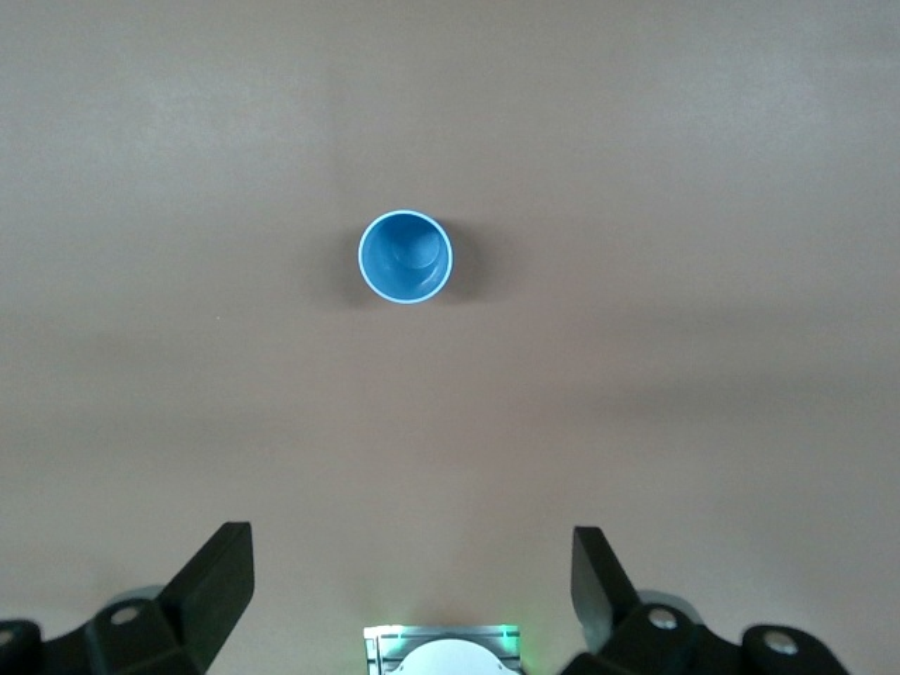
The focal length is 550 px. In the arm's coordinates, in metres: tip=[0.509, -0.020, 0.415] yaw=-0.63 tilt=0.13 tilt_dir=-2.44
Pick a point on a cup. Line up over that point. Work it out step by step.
Cup: pixel (404, 246)
Spot straight below the gripper: (451, 299)
Gap right in the picture ≈ -0.048 m
Gap up in the picture ≈ 0.055 m
Picture right, in the arm's axes = (cos(yaw), sin(yaw)) = (cos(-0.63), sin(-0.63)) = (0.808, -0.589)
Picture up, in the arm's axes = (-sin(yaw), cos(yaw)) = (0.589, 0.808)
Move = gap right × picture right + gap up × picture up = -0.048 × (0.808, -0.589) + 0.055 × (0.589, 0.808) = (-0.006, 0.073) m
New position = tip + move = (0.509, -0.020) + (-0.006, 0.073) = (0.503, 0.053) m
Distance to move = √((-0.006)² + 0.073²) = 0.073 m
Lined up to begin with (within 0.02 m)? 0.073 ≥ 0.02, so no
